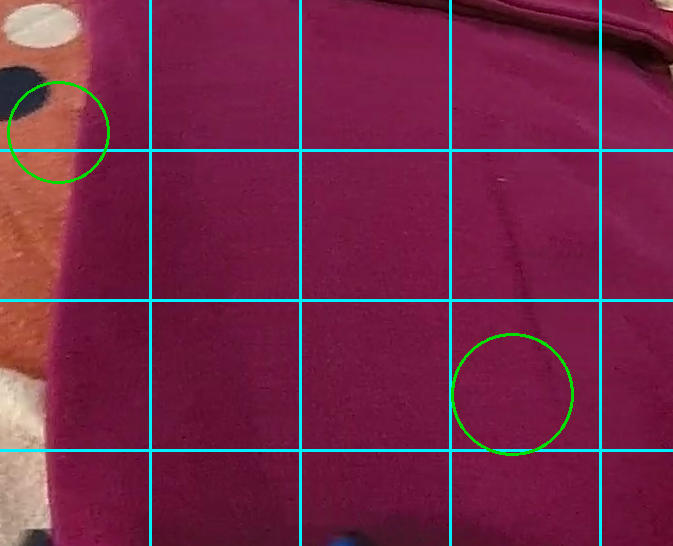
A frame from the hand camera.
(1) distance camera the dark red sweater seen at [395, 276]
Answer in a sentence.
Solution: Its depth is about 0.168m.
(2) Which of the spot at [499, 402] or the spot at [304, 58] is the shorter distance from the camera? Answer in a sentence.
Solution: I'd say the spot at [499, 402].
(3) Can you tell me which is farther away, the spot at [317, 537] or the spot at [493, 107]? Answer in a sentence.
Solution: That's the spot at [493, 107].
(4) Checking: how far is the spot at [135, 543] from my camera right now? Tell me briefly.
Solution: 0.100m from the camera.
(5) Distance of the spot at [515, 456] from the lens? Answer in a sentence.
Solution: That's 0.146m.
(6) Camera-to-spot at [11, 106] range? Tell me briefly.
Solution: Approximately 0.172m.
